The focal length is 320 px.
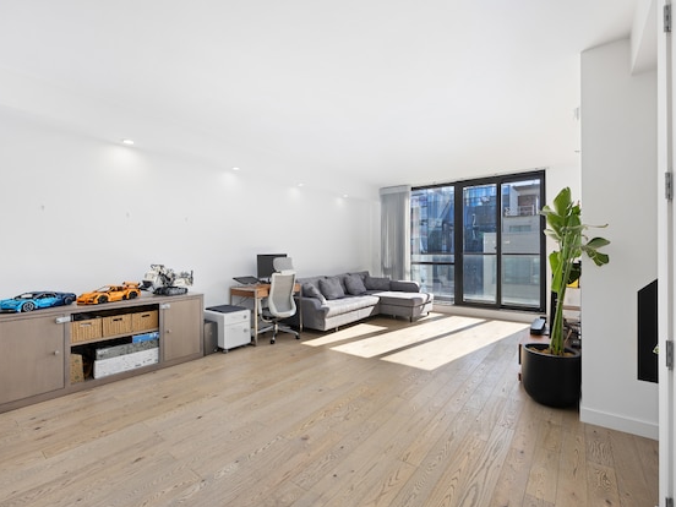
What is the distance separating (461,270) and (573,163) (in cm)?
266

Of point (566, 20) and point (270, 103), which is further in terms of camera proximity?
point (270, 103)

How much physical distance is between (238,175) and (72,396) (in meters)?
3.34

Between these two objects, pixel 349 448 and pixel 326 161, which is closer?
pixel 349 448

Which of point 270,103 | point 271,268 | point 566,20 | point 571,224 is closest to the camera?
point 566,20

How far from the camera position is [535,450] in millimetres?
2107

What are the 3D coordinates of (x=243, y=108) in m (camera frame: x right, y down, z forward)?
(-1.01, -1.54, 3.38)

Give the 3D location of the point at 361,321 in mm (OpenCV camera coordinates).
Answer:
(423, 1234, 5889)

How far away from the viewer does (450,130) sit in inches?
158

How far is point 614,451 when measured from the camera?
211 centimetres

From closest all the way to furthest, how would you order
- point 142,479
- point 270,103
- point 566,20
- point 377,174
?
point 142,479, point 566,20, point 270,103, point 377,174

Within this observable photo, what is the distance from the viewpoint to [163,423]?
2389 mm

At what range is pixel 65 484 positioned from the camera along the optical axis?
175 cm

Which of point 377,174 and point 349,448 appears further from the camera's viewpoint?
point 377,174

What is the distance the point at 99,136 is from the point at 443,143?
4.16m

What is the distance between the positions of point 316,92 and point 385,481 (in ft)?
10.1

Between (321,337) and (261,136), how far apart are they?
2.97m

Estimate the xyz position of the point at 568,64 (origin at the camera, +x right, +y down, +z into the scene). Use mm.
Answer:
(1838, -1512, 2623)

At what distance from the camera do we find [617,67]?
2.33 metres

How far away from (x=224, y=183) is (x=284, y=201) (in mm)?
1207

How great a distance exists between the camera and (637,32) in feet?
6.55

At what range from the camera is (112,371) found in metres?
3.15

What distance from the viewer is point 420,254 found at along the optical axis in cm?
738
